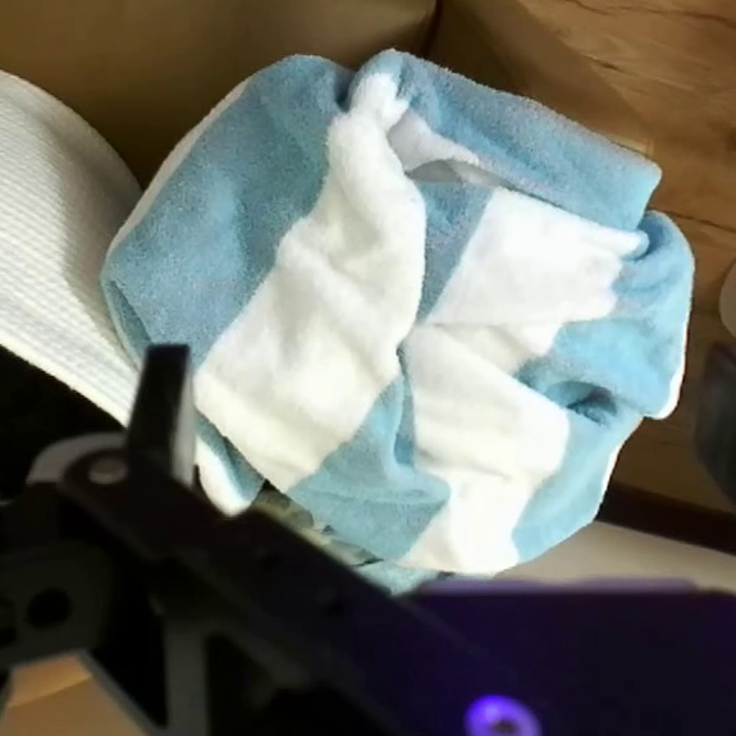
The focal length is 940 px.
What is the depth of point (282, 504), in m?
0.735
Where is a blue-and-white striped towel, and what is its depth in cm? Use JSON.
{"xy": [400, 252], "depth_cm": 53.4}
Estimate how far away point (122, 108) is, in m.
0.772
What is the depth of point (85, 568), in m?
0.113
